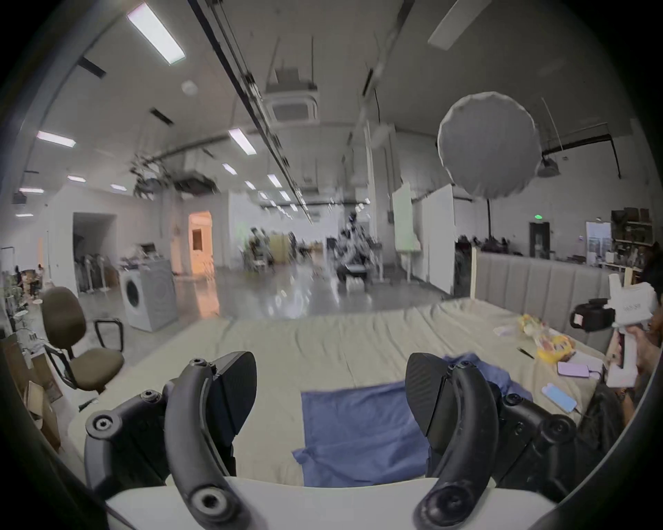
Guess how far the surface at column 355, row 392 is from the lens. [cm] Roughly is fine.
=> About 51 cm from the camera.
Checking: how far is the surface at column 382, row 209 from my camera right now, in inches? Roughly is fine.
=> Depth: 241 in.
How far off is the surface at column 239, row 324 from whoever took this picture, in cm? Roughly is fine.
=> About 104 cm.
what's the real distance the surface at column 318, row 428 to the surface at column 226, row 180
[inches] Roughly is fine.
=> ~334 in
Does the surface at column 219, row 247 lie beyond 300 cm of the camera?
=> Yes
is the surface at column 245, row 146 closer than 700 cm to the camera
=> Yes
